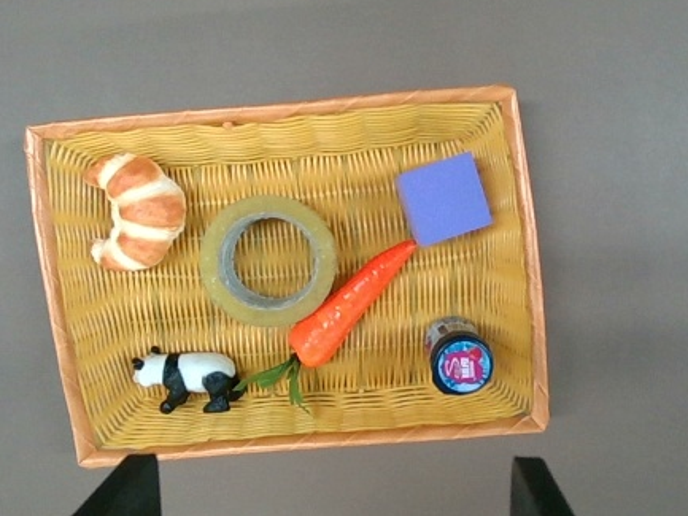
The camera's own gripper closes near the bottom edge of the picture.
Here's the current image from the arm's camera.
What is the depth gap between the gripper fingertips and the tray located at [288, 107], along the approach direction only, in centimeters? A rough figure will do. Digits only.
34

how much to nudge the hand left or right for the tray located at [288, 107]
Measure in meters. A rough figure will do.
left: 0.06

